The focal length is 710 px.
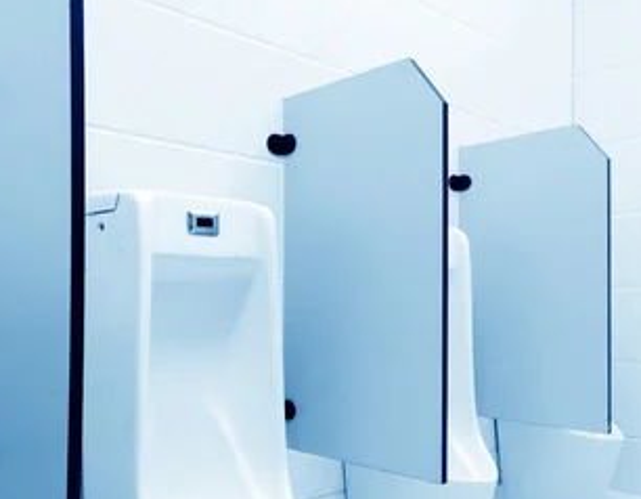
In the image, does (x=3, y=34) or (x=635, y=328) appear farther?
(x=635, y=328)

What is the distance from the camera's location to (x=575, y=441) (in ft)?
6.70

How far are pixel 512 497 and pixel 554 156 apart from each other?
1.09 meters

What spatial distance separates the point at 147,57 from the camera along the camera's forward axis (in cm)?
151

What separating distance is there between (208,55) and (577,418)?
1.33 metres

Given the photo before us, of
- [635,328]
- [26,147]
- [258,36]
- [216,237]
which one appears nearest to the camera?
[26,147]

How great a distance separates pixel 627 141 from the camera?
2568 millimetres

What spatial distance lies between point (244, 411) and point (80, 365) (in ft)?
1.69

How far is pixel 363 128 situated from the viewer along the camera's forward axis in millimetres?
1536

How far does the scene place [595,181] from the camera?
1907mm

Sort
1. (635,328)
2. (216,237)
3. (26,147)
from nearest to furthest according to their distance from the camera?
(26,147)
(216,237)
(635,328)

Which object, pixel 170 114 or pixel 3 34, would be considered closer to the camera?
pixel 3 34

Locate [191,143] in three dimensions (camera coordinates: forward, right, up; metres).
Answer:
(1.57, -0.26, 0.22)

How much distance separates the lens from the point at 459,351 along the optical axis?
1.81m

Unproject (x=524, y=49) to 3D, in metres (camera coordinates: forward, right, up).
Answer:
(2.52, 0.73, 0.71)

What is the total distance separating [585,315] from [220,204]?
1.11 m

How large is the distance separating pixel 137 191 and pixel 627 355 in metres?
1.95

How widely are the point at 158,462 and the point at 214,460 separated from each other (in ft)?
0.33

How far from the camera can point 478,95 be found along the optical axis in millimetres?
2309

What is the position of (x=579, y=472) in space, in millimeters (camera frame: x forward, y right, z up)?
(2054, 795, -686)

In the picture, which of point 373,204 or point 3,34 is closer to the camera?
point 3,34

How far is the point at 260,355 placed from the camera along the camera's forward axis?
4.45 feet

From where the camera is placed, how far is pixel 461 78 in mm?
2249
